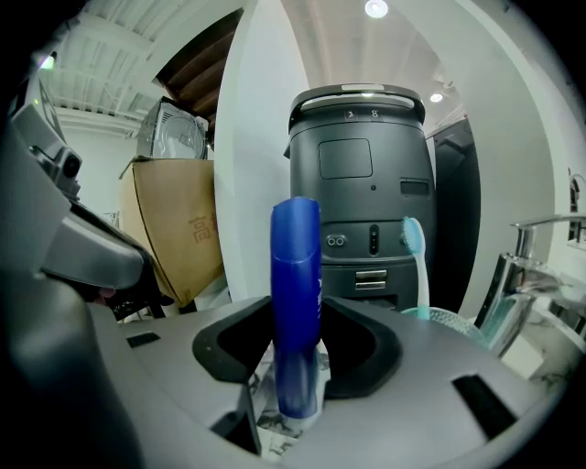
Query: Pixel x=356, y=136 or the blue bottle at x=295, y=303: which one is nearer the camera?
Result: blue bottle at x=295, y=303
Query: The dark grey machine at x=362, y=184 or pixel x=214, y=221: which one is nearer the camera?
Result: dark grey machine at x=362, y=184
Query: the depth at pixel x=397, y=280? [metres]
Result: 0.379
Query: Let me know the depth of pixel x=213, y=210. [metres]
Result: 0.458
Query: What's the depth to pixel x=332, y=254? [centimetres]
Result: 42.2
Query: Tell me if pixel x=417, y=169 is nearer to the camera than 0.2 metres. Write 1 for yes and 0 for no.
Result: 0
